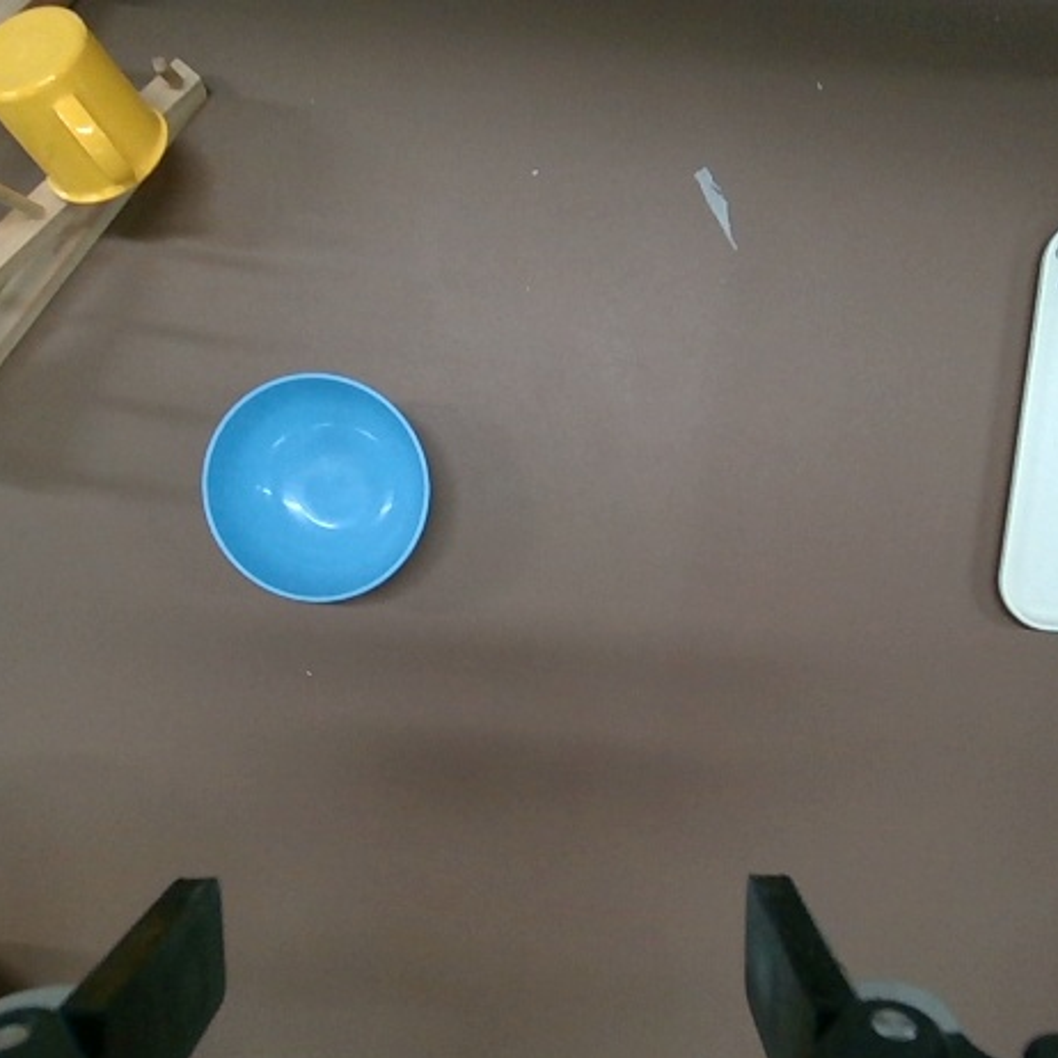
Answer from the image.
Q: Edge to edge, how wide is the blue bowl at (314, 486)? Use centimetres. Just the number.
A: 13.6
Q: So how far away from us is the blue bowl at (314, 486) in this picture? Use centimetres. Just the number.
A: 55.7
